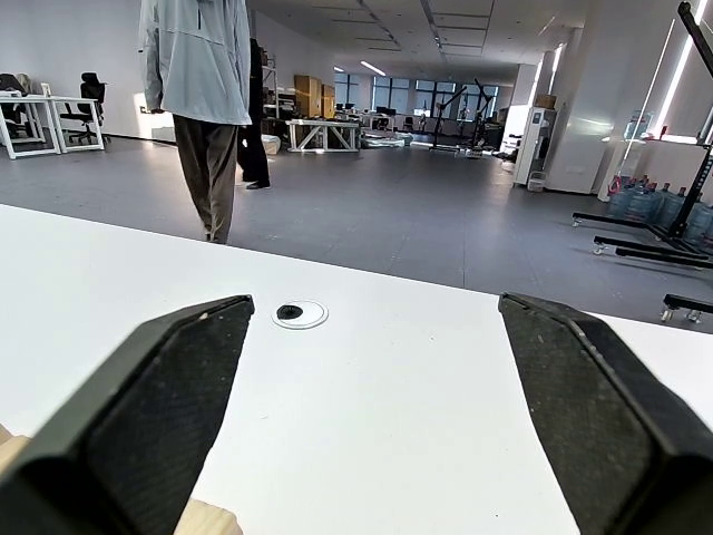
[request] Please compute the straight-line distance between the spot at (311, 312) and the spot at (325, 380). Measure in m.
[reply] About 0.103 m.
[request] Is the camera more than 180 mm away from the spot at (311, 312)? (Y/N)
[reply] Y.
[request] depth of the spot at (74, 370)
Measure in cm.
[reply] About 26.8 cm.
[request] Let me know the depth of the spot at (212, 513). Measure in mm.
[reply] About 157 mm.
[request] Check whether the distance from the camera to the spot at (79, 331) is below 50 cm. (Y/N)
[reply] Y.
